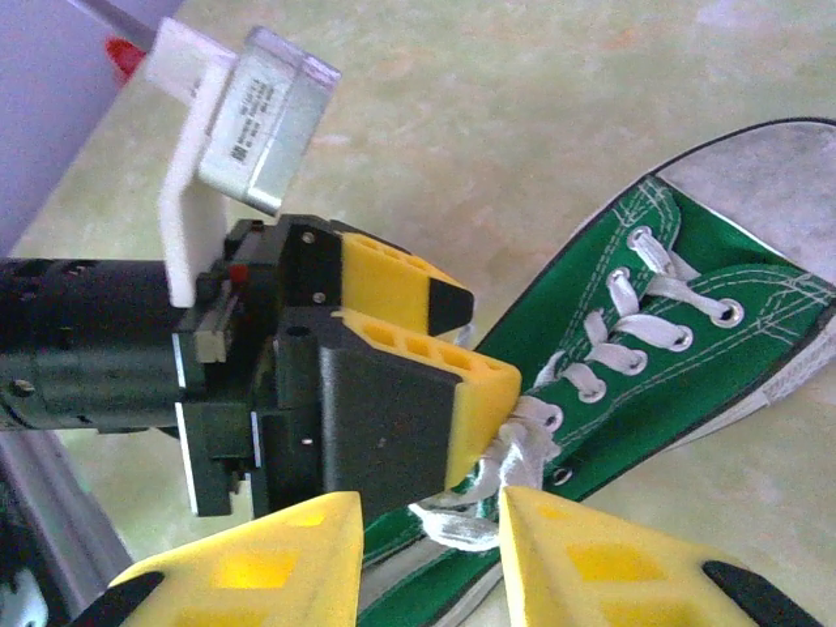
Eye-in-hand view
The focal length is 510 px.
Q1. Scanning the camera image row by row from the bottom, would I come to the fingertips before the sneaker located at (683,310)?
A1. Yes.

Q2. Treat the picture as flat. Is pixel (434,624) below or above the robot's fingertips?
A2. Pixel (434,624) appears below the robot's fingertips in the picture.

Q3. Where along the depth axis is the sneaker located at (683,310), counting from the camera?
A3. It's 0.163 m away.

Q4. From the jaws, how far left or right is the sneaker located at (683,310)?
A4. From here, 0.083 m right.

